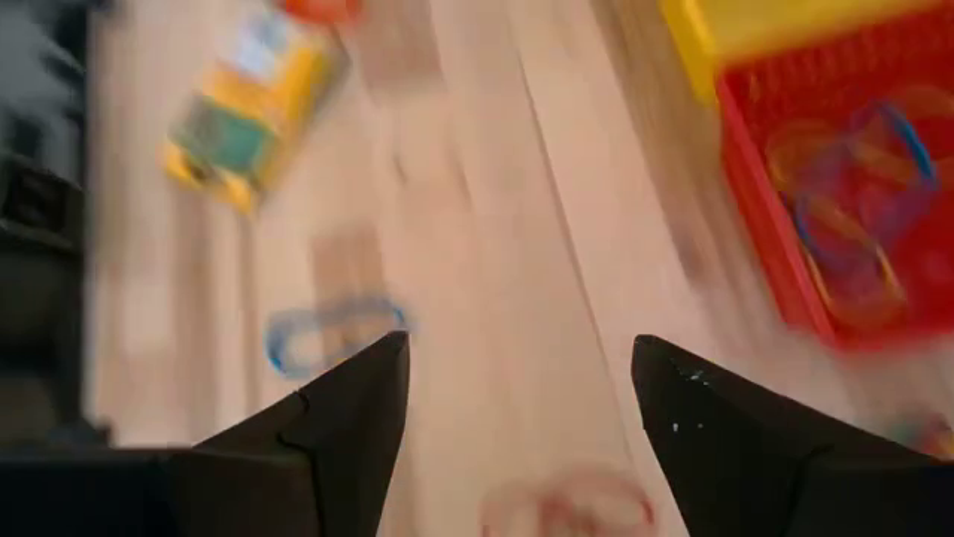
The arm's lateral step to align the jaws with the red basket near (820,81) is 127 mm to the right.
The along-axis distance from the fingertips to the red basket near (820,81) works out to 112 mm.
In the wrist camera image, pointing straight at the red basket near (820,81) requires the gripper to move up.
